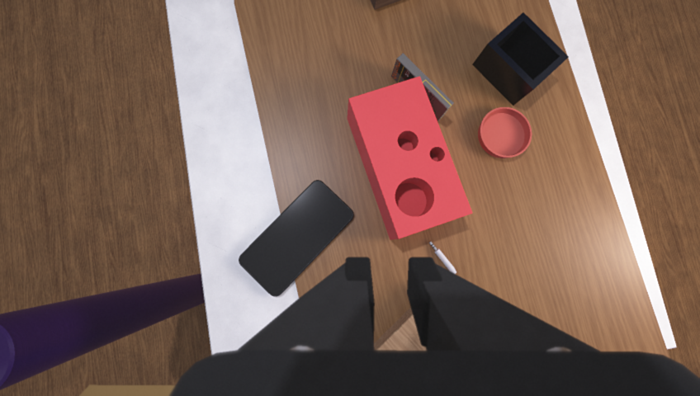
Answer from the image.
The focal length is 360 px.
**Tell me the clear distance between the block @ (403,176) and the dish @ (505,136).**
About 6.8 cm

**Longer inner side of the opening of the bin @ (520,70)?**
About 6.5 cm

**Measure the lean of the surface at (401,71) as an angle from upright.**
About 0°

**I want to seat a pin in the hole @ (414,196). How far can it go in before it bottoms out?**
About 3.7 cm

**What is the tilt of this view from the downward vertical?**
About 8°

